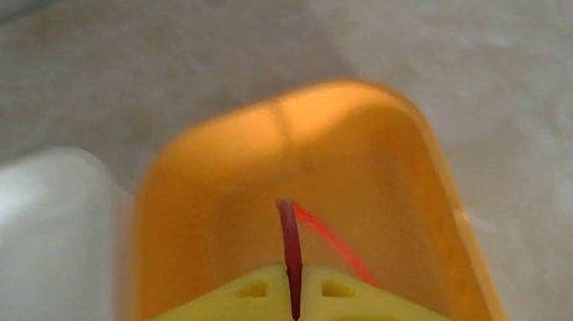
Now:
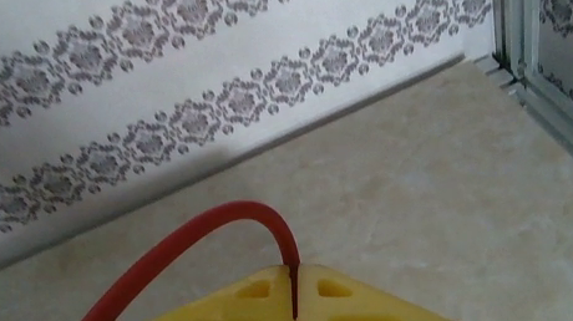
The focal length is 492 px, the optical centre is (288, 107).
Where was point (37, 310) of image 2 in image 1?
[10, 82]
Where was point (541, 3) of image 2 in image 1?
out of view
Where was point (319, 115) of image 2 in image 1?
out of view
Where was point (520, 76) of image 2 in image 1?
out of view
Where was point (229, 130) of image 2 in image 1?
out of view
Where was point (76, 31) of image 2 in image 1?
out of view
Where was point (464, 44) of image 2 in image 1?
out of view
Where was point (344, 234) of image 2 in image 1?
[397, 3]
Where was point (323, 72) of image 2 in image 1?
out of view
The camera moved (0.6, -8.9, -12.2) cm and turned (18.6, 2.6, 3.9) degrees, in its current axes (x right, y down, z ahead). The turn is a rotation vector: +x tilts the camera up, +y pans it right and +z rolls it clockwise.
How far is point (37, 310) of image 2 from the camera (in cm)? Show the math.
Same point in image 1: (10, 82)
Lens distortion: small
Corrected for the turn = (10, 82) rotated by (-18.6, -2.6, -3.9) degrees = (-29, 268)
Disparity in x = -29 - 37 = -66 px
Pixels from centre = -29 - 288 = -317 px
Depth = (focal length × move right - pixels from centre × move ahead) / disparity = (492 × 0.6 - (-317) × (-12.2)) / (-66) = (295.2 - 3867.4) / (-66) = -3572.2 / (-66) = 54.1 cm
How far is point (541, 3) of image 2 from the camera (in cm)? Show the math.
Same point in image 1: out of view, so can't triangulate
Depth ≈ 54.8 cm
